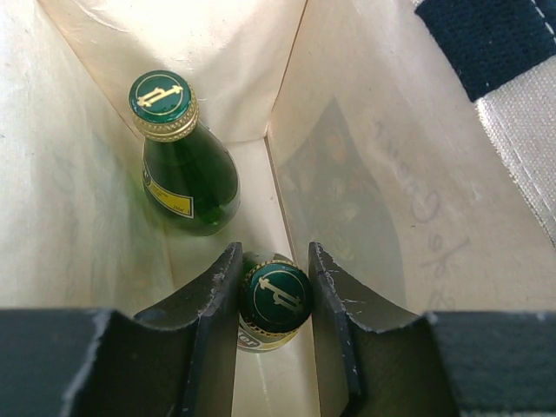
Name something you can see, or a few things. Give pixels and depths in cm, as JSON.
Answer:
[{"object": "canvas bag", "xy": [348, 130], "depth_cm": 18.6}, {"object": "strap handle", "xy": [491, 39], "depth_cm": 9.8}, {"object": "green bottle", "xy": [276, 300], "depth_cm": 11.7}]

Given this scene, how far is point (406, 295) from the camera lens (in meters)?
0.179

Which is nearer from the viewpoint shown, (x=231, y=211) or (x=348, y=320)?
(x=348, y=320)

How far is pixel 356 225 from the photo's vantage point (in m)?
0.216

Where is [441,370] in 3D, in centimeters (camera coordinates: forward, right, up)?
(3.6, 1.7, -1.7)

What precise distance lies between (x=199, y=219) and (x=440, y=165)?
0.503 feet

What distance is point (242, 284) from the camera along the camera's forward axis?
126mm

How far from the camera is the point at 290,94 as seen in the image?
9.56 inches

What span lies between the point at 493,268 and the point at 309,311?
0.230 ft

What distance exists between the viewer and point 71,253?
0.428 feet

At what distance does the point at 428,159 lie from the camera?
0.137 m

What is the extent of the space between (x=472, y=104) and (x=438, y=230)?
5.9cm

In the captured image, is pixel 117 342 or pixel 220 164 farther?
pixel 220 164

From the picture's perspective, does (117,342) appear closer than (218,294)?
Yes

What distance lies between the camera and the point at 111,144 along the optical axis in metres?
0.193

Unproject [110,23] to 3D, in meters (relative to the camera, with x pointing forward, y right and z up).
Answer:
(0.145, -0.073, 0.081)

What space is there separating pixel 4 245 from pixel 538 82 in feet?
0.517

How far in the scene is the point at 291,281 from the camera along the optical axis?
119 mm
